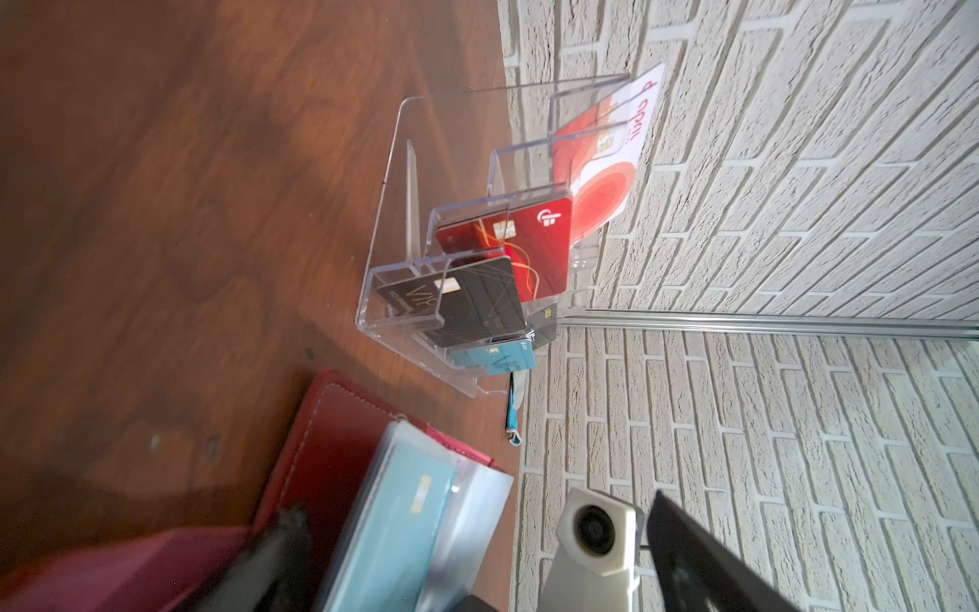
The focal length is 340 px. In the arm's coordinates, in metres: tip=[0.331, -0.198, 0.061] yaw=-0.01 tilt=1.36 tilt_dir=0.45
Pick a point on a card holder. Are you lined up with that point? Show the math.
Card holder: pixel (339, 418)
Spot straight below the gripper: (318, 496)
Gap right in the image ≈ 0.011 m
Gap up in the image ≈ 0.019 m
Image right, in the arm's axes = (cos(yaw), sin(yaw)) = (cos(-0.01), sin(-0.01)) = (1.000, -0.010)
Image up, in the arm's axes = (-sin(yaw), cos(yaw)) = (0.010, 1.000)
Move = gap right × image right + gap up × image up = 0.011 × (1.000, -0.010) + 0.019 × (0.010, 1.000) = (0.011, 0.019) m
New position = tip + move = (0.331, -0.198) + (0.011, 0.019) = (0.342, -0.179) m
Length of the move = √(0.011² + 0.019²) = 0.022 m
Lined up (within 0.02 m)? 0.022 ≥ 0.02, so no
